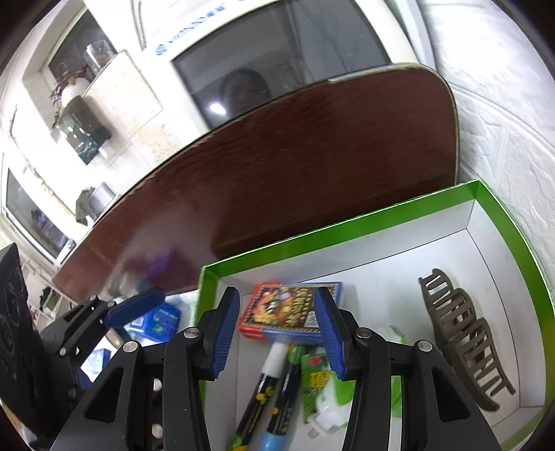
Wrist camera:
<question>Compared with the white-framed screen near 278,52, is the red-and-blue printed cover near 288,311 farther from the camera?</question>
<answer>Yes.</answer>
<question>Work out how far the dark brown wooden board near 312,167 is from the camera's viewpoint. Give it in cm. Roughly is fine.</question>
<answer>14</answer>
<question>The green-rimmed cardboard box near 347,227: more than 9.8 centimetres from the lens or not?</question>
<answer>Yes.</answer>
